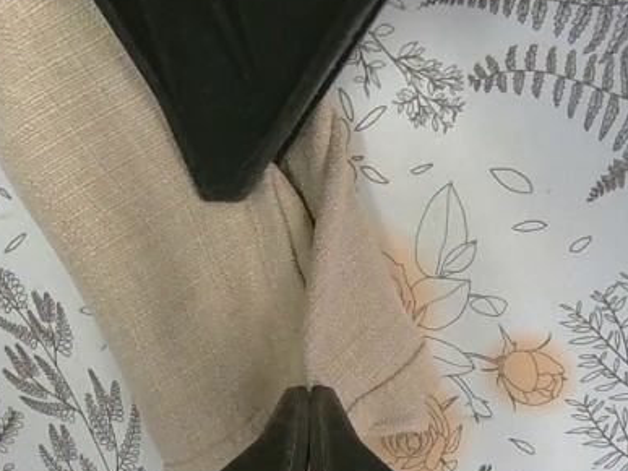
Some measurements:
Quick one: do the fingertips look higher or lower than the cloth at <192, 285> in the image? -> lower
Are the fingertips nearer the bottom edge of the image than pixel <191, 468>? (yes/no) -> no
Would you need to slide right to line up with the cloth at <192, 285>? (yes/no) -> no
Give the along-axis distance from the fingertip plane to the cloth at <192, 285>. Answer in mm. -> roughly 28 millimeters
